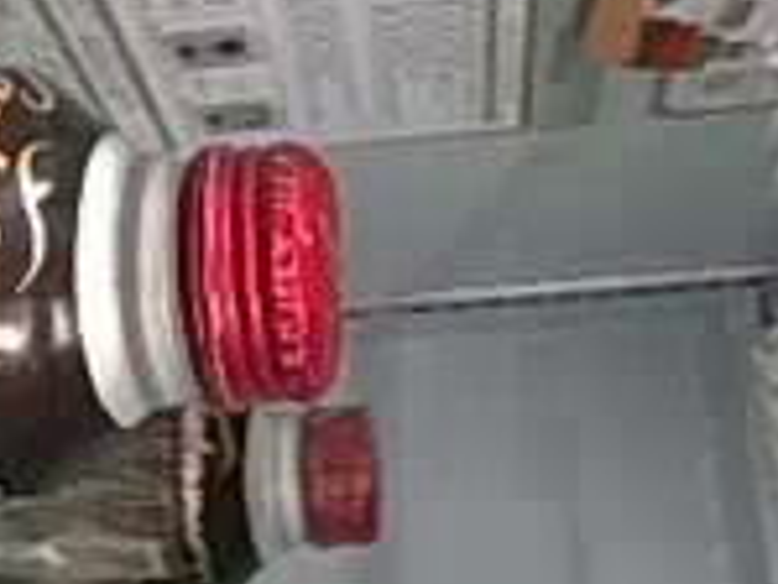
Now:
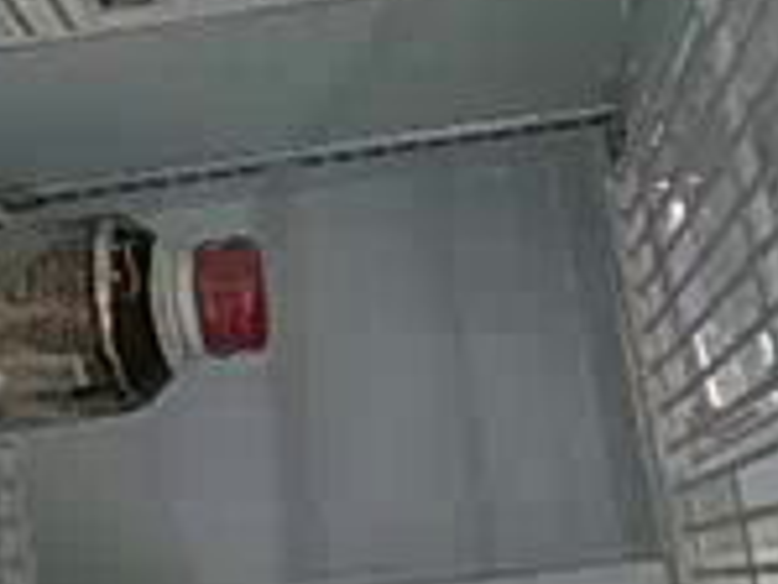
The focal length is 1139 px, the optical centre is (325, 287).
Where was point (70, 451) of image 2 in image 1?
out of view
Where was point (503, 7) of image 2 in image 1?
[671, 152]
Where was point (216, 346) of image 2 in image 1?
[318, 536]
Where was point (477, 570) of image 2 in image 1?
out of view
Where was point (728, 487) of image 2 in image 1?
out of view
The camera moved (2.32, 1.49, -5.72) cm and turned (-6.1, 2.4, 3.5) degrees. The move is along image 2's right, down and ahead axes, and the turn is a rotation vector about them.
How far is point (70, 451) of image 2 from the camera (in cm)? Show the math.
Same point in image 1: out of view, so can't triangulate
Depth by eye ≈ 51.6 cm
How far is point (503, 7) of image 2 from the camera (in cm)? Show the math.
Same point in image 1: (671, 152)
Lens distortion: small
Corrected for the turn = (671, 152) rotated by (6.1, -2.4, -3.5) degrees = (613, 10)
Shift in x = 613 − 503 = 110 px
Pixels from centre = 613 − 325 = 288 px
Depth = (focal length × move right − pixels from centre × move ahead) / shift = (1139 × 2.32 − 288 × (-5.72)) / 110 = (2642.48 − (-1647.36)) / 110 = 4289.84 / 110 = 39.0 cm
